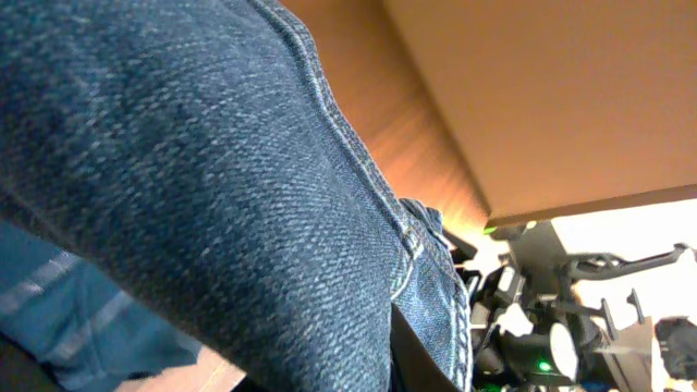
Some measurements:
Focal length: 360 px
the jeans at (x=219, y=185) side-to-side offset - Left by 2 centimetres.
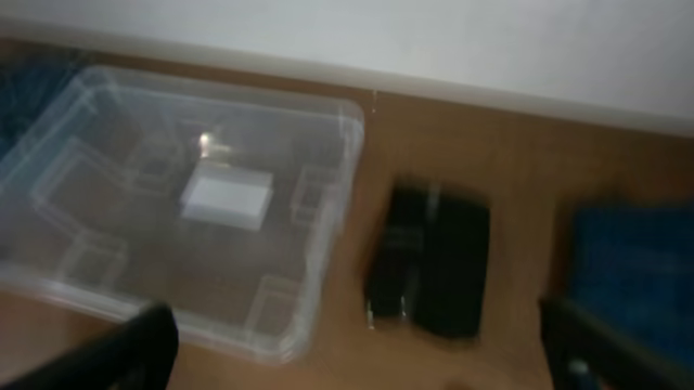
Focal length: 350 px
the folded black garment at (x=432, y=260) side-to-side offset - Right by 10 centimetres.
